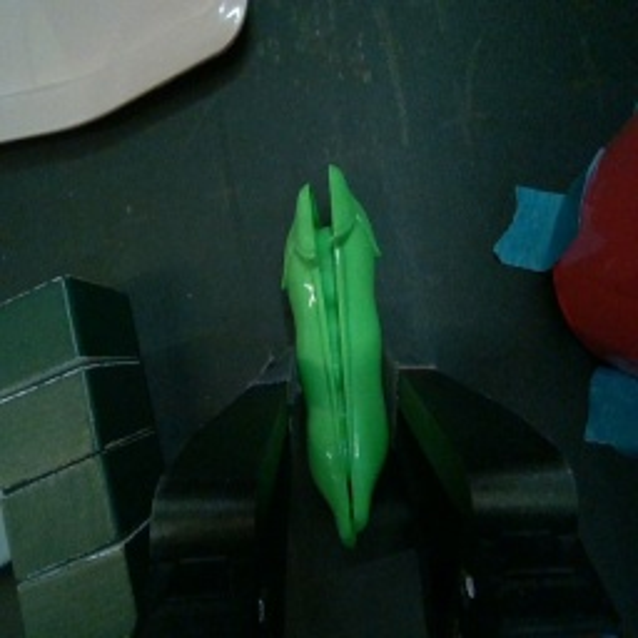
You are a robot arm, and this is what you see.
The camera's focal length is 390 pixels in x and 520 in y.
closer one? the point at x=454, y=133 / the point at x=125, y=494

The point at x=125, y=494

Distance from camera to the point at x=148, y=462: does it exceed 30 centimeters? Write 1 for yes and 0 for no.

0

Compute the depth of the point at x=242, y=350 in camera coordinates. Roughly is fine.

About 15 centimeters

Taking depth into account, what's the distance between the point at x=125, y=494 and the point at x=454, y=133? Roughly is fine.

About 15 centimeters

is the point at x=579, y=355 closer than 20 centimeters to the camera
Write 1 for yes and 0 for no.

1

